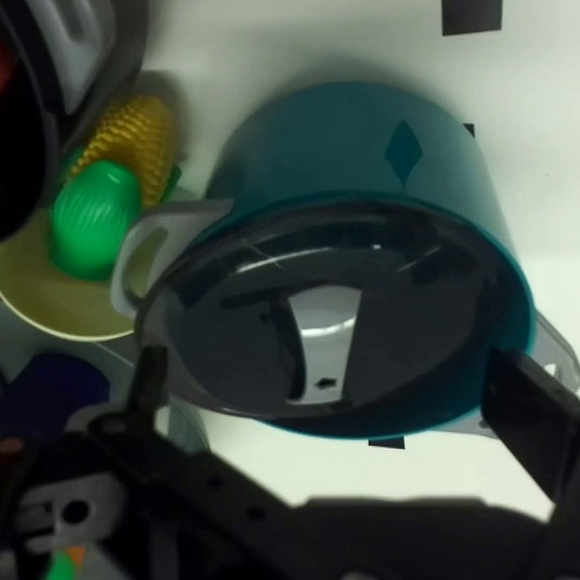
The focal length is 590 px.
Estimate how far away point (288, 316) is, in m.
0.166
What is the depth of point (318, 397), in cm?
18.9
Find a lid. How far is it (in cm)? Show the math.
Pixel: (337, 300)
Edge pixels: (148, 296), (530, 325)
Apparent size = √((530 - 148)² + (325 - 296)²) = 383 px
True size ≈ 10.8 cm
Depth = focal length · true size / apparent size = 590 · 10.8 / 383 = 16.6 cm
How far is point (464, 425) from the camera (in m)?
0.216
